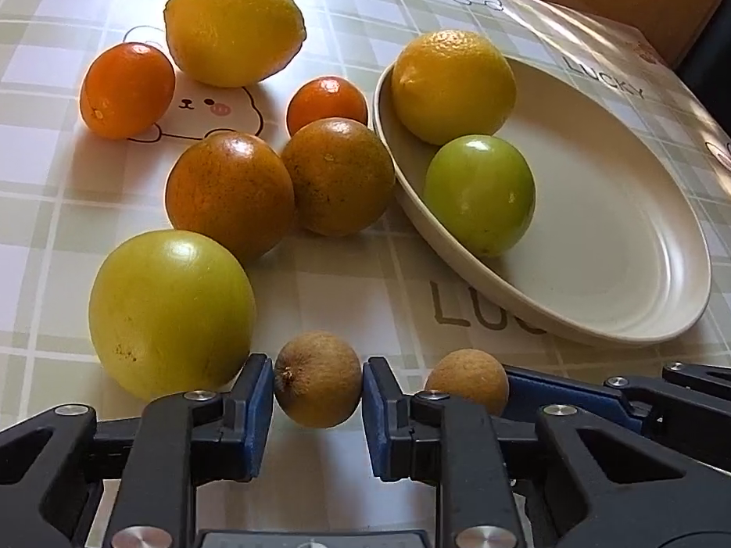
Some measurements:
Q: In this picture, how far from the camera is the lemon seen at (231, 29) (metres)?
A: approx. 0.233 metres
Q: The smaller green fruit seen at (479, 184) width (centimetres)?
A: approx. 4.6 centimetres
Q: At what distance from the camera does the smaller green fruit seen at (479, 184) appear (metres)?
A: approx. 0.210 metres
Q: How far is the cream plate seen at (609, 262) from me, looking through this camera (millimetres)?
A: approx. 260 millimetres
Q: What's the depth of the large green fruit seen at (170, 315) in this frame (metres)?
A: approx. 0.136 metres
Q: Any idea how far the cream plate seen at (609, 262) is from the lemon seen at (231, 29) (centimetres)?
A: approx. 20.6 centimetres
